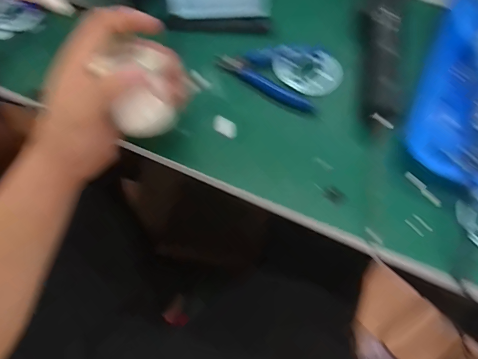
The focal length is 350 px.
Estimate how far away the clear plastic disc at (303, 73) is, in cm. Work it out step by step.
Edges: (272, 71), (343, 71)
Actual span parallel to the image plane ≈ 7.6 cm
Span in the image = 343 − 272 = 71 px
Depth = focal length × actual span / span in the image = 350 × 7.6 / 71 = 37.5 cm
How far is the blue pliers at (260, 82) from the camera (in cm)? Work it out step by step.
Edges: (217, 56), (315, 111)
Actual span parallel to the image plane ≈ 11.9 cm
Span in the image = √((315 − 217)² + (111 − 56)²) = 112 px
Depth = focal length × actual span / span in the image = 350 × 11.9 / 112 = 37.2 cm
